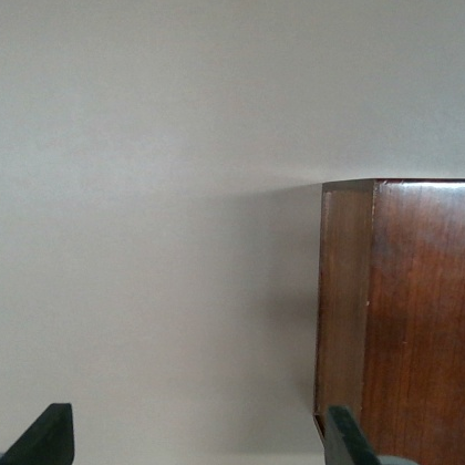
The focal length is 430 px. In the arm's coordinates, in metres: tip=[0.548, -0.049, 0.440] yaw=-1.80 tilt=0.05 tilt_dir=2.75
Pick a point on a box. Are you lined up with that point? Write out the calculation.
Box: pixel (455, 328)
Going straight down, the gripper lands at: (221, 267)
Gap right in the picture ≈ 0.225 m
Gap up in the picture ≈ -0.033 m
Picture right, in the arm's axes = (cos(yaw), sin(yaw)) = (cos(-1.80), sin(-1.80)) = (-0.227, -0.974)
Picture up, in the arm's axes = (-sin(yaw), cos(yaw)) = (0.974, -0.227)
Move = gap right × picture right + gap up × picture up = 0.225 × (-0.227, -0.974) + (-0.033) × (0.974, -0.227) = (-0.083, -0.212) m
New position = tip + move = (0.548, -0.049) + (-0.083, -0.212) = (0.465, -0.261) m
Length of the move = √((-0.083)² + (-0.212)²) = 0.228 m
Lined up (within 0.02 m)? 0.228 ≥ 0.02, so no
